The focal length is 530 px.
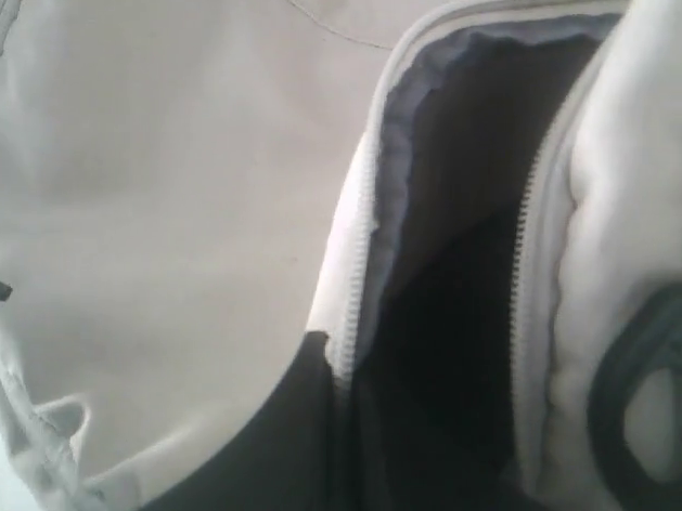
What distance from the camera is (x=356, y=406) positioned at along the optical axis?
0.299 feet

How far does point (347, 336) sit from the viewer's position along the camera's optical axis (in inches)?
4.00

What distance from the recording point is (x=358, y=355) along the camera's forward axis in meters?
0.100

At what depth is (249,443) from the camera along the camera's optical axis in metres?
0.077

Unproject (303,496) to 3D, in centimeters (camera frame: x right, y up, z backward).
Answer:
(-0.4, -2.8, -6.3)

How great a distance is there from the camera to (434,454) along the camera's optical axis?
74 millimetres

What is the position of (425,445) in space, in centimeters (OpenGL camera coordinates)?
(1.2, -2.6, -7.6)

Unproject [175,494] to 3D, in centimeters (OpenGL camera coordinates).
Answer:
(-1.9, -2.7, -6.2)

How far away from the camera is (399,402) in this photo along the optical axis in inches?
3.44

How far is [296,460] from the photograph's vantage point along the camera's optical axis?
7.2cm

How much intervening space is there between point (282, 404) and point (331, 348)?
20 mm

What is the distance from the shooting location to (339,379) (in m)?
0.098

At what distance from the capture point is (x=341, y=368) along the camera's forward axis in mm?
104
